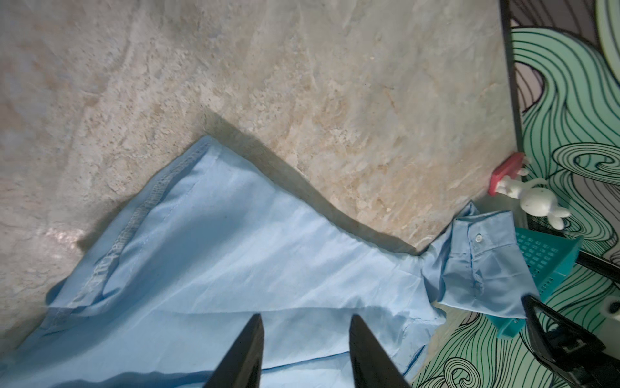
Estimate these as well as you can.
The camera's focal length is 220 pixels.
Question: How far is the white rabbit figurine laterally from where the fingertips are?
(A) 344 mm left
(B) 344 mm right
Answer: B

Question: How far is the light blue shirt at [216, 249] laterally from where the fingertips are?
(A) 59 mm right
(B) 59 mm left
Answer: B

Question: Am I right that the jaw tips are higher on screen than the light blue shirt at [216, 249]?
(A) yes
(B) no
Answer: B

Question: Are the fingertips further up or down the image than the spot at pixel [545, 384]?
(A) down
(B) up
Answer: B

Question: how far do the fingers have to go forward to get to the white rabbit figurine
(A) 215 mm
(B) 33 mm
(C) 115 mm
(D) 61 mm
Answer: A

